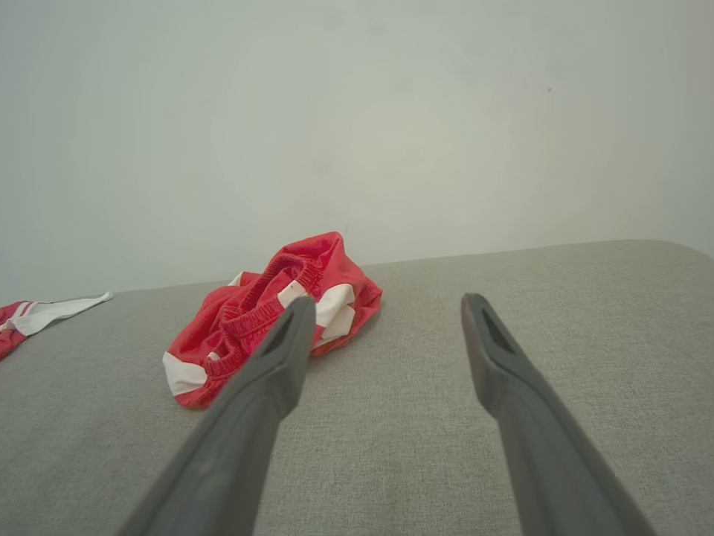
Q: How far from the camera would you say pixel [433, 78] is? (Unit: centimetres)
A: I'd estimate 58.3 cm.
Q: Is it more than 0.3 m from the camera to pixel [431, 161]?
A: Yes.
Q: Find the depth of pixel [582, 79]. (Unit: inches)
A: 21.3 in or so.
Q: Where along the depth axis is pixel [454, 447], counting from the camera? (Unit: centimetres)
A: I'd estimate 21.8 cm.
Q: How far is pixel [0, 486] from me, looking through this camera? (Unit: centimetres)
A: Around 26.3 cm.
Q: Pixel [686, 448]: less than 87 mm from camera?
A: No.
